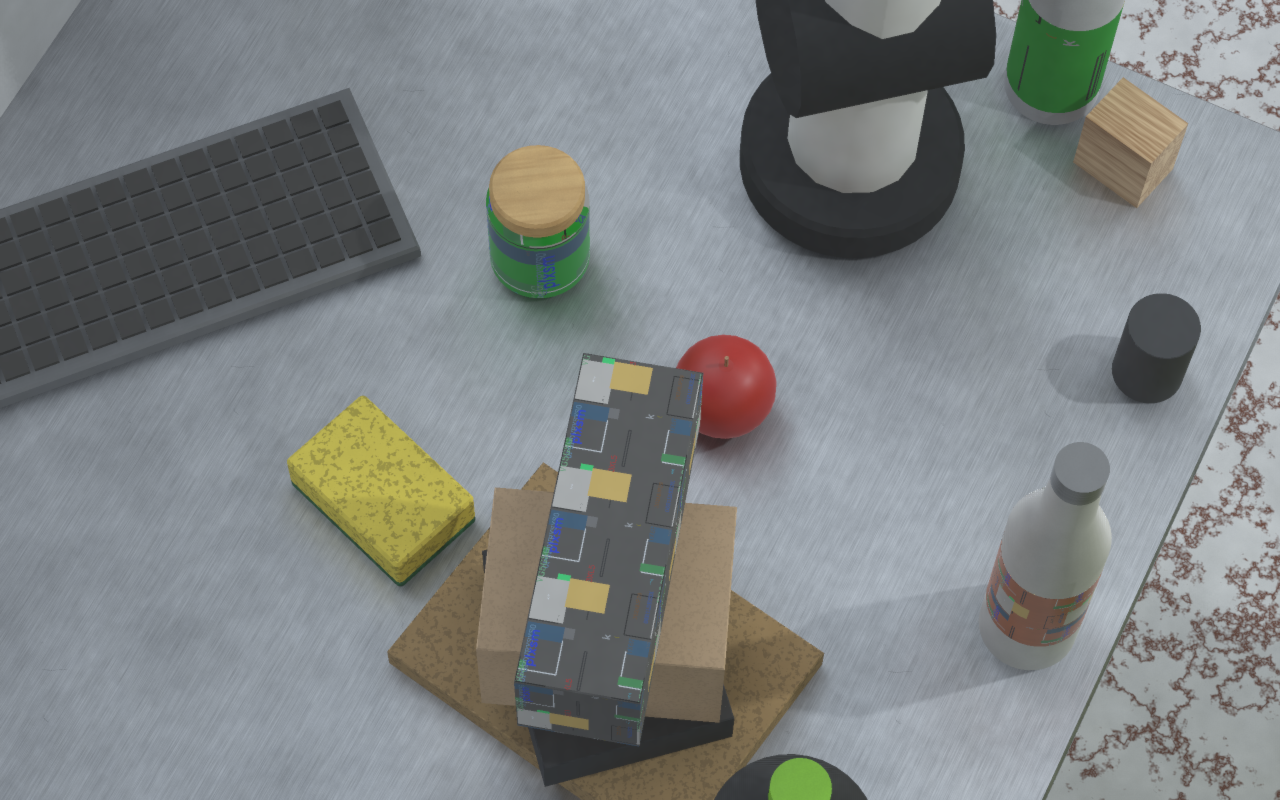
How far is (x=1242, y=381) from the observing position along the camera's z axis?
273.0 centimetres

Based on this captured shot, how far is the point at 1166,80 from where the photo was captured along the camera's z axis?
9.406 feet

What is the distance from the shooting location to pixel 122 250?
1.92 m

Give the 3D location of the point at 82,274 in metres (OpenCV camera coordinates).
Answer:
(-0.353, -0.079, 1.912)

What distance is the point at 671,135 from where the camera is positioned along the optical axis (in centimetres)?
198.0

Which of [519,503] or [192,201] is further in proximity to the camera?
[192,201]

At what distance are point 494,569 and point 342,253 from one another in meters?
0.31

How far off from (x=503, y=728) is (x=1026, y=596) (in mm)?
317

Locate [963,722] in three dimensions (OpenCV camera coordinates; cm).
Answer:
(19.4, 19.3, 180.6)

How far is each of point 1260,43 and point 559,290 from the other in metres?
1.20

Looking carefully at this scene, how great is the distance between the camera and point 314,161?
1.95 metres

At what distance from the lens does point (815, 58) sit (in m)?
1.75

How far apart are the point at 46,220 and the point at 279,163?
0.501ft

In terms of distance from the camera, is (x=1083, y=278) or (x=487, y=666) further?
(x=1083, y=278)

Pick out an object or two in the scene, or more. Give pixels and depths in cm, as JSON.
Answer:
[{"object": "bottle", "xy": [1049, 563], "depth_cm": 168.7}, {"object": "jar", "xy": [538, 221], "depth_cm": 184.3}]

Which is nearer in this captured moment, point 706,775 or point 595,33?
point 706,775

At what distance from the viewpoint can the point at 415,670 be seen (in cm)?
179.5

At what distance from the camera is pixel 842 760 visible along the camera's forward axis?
1795mm
